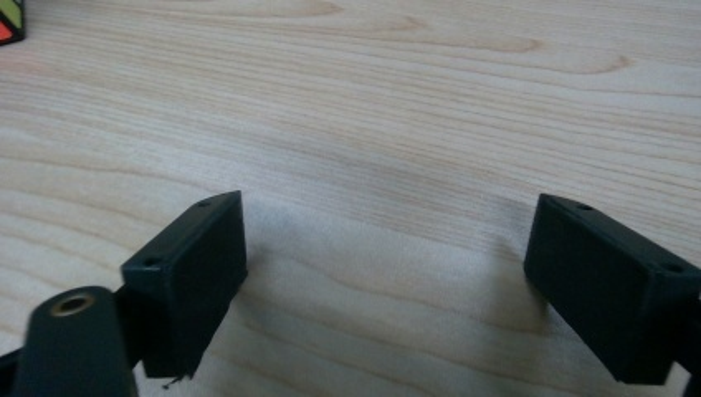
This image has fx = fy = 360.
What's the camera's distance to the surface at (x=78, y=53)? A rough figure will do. It's 14 centimetres away.
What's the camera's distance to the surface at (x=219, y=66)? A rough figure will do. It's 14 centimetres away.
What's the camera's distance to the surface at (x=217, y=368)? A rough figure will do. It's 9 centimetres away.
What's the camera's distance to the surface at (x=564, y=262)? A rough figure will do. It's 8 centimetres away.
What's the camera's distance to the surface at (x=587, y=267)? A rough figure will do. It's 7 centimetres away.
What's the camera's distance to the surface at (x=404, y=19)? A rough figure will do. It's 15 centimetres away.
